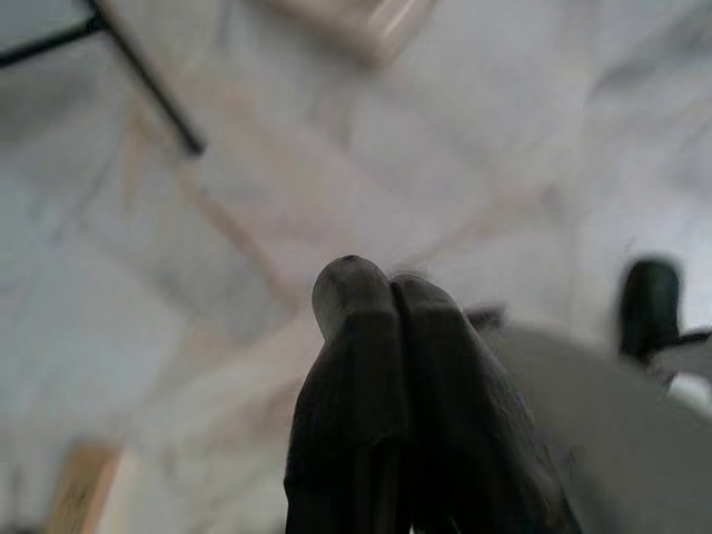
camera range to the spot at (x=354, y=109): 61 cm
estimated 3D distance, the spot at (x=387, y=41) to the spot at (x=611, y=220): 38 cm
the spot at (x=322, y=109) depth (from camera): 61 cm
